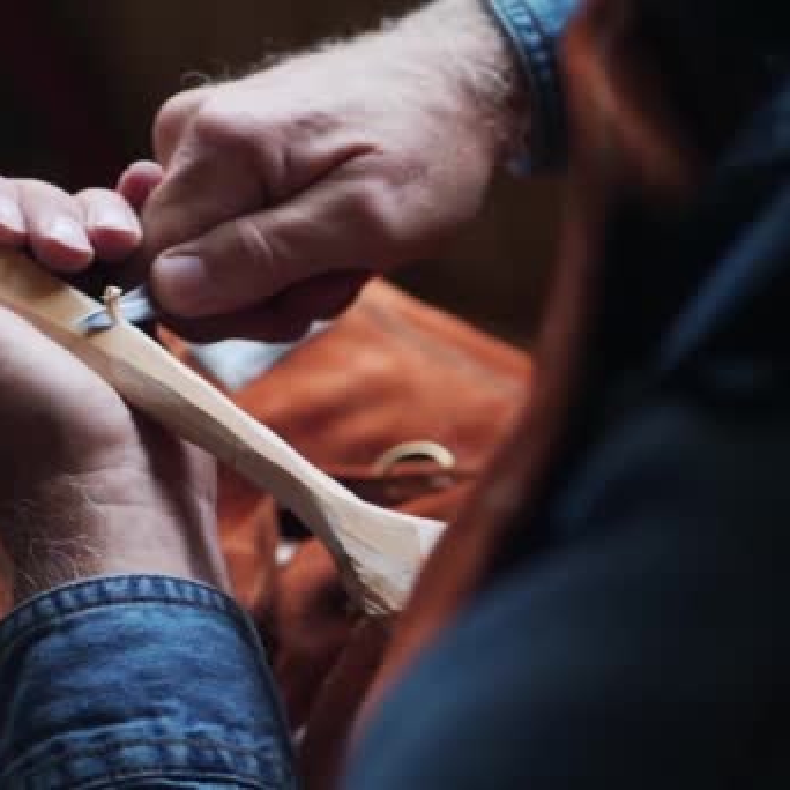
[request] Please report the distance between the lens and the brass ring @ 414,453. Answer in a sentence.
[reply] I'd estimate 70.6 cm.
[request] Please tell me how long the brass ring @ 414,453 is. Answer in a sentence.
[reply] I make the brass ring @ 414,453 about 2.8 cm.
[request] Estimate the camera's range to the wooden spoon @ 181,403. Tell me briefly.
[reply] Approximately 59.7 cm.
